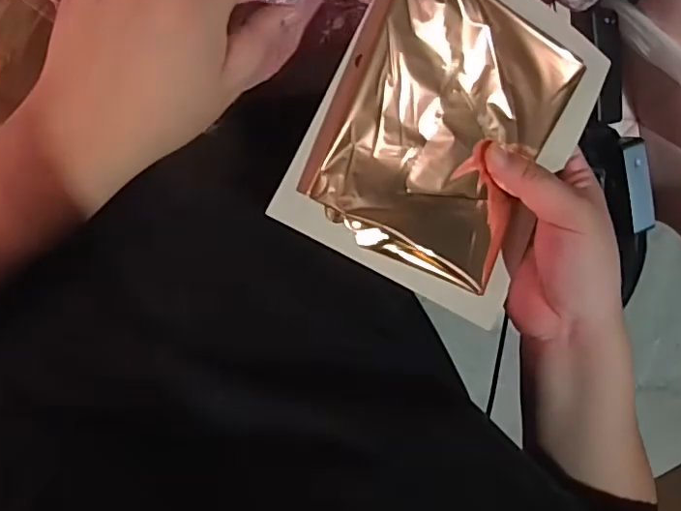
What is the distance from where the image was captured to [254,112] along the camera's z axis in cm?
32.6

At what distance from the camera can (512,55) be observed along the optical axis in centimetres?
32.2

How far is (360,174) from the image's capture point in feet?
1.033

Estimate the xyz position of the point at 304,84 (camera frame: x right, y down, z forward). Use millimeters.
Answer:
(-19, -98, 335)

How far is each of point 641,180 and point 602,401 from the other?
1.693 ft

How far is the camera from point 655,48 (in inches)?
27.20

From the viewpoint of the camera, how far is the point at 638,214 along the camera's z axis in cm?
77.1

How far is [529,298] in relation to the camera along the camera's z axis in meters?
0.361

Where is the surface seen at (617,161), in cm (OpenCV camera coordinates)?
(40.5, -11.7, 77.9)

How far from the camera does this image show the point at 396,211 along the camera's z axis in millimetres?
324

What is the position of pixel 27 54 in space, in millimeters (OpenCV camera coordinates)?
(-183, -120, 304)

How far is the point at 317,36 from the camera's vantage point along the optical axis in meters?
0.333

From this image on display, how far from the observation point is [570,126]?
35.3 cm
